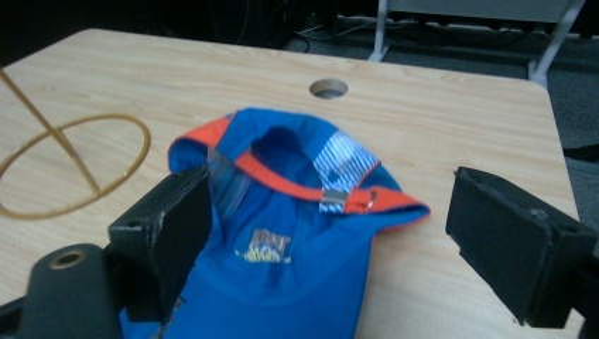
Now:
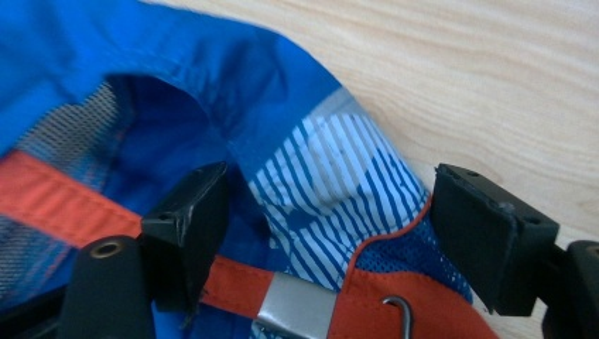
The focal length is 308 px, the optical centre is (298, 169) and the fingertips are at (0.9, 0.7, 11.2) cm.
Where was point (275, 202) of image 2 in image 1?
[323, 169]
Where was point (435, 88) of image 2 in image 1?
[383, 137]
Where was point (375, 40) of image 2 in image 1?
[354, 122]
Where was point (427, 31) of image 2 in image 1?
[377, 117]
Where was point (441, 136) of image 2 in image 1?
[387, 152]
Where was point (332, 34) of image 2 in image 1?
[336, 121]
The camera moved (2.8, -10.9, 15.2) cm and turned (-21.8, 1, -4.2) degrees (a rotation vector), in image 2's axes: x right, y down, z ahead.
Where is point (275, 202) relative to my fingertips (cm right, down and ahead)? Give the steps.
In image 1: (323, 169)
Lens distortion: small
Without the rotation = (323, 169) rotated by (21.8, -1, 4.2) degrees = (324, 48)
Shift in y = 48 - 202 = -154 px
Pixels from centre = 48 - 169 = -121 px
Depth = (focal length · move down - pixels from centre · move ahead) / shift = (308 · (-10.9) - (-121) · 15.2) / (-154) = (-3357.2 - (-1839.2)) / (-154) = -1518 / (-154) = 9.9 cm
Right of the camera = (x - centre x) · depth / focal length = (275 - 298) · 9.9 / 308 = -0.7 cm
Down from the camera = (y - centre y) · depth / focal length = (202 - 169) · 9.9 / 308 = 1.1 cm
Offset = (right, down, depth) - fingertips = (-0.7, 1.1, 9.9) - (0.9, 0.7, 11.2) = (-1.6, 0.4, -1.3) cm
Would closing now pinch that exact spot? yes
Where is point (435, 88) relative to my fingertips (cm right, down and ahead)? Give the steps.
In image 1: (383, 137)
Lens distortion: small
Without the rotation = (383, 137) rotated by (21.8, -1, 4.2) degrees = (394, 15)
Shift in y = 15 - 88 = -73 px
Pixels from centre = 15 - 169 = -154 px
Depth = (focal length · move down - pixels from centre · move ahead) / shift = (308 · (-10.9) - (-154) · 15.2) / (-73) = (-3357.2 - (-2340.8)) / (-73) = -1016.4 / (-73) = 13.9 cm
Right of the camera = (x - centre x) · depth / focal length = (435 - 298) · 13.9 / 308 = 6.2 cm
Down from the camera = (y - centre y) · depth / focal length = (88 - 169) · 13.9 / 308 = -3.7 cm
Offset = (right, down, depth) - fingertips = (6.2, -3.7, 13.9) - (0.9, 0.7, 11.2) = (5.3, -4.4, 2.7) cm
Would closing now pinch that exact spot? no
